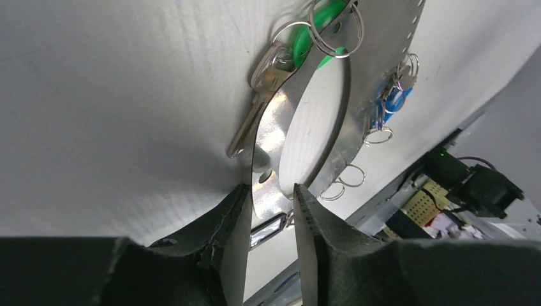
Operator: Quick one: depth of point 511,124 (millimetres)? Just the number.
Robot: 695
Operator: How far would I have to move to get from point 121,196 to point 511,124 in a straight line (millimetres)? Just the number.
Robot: 894
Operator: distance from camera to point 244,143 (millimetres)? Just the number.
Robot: 119
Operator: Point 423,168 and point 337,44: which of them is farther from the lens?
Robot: point 423,168
